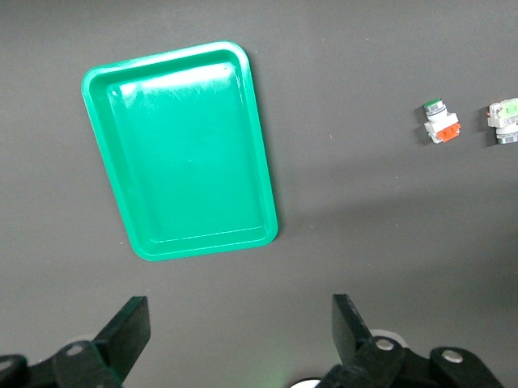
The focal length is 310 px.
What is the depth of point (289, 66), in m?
0.484
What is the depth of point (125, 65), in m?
0.478
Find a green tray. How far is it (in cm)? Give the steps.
Pixel: (173, 115)
Edge pixels: (160, 54), (200, 254)
Apparent span = √((200 − 160)² + (254 − 54)²) = 204 px
True span ≈ 33.2 cm
Distance from the camera = focal length × true span ÷ apparent span = 310 × 33.2 ÷ 204 = 50.5 cm
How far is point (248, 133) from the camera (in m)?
0.518
